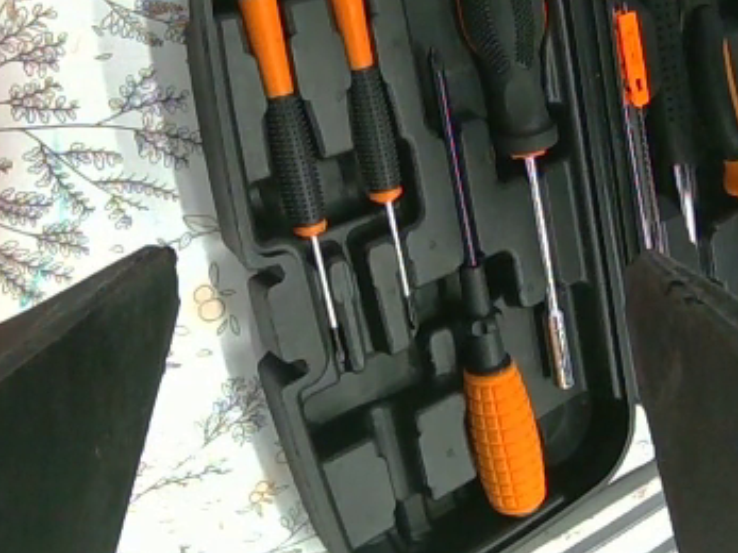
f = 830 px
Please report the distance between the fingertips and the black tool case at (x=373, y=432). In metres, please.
0.162 m
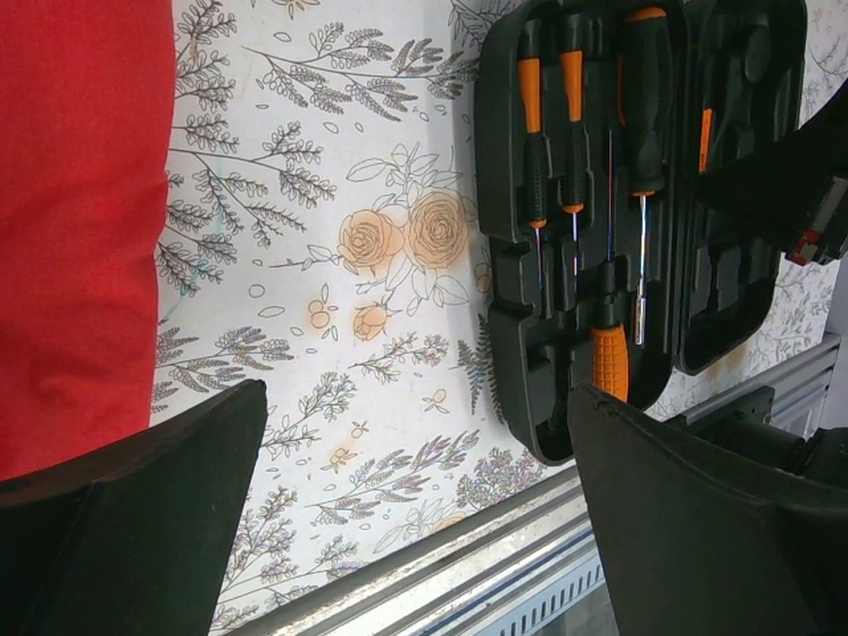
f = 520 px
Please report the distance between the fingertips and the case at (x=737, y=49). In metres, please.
0.359 m
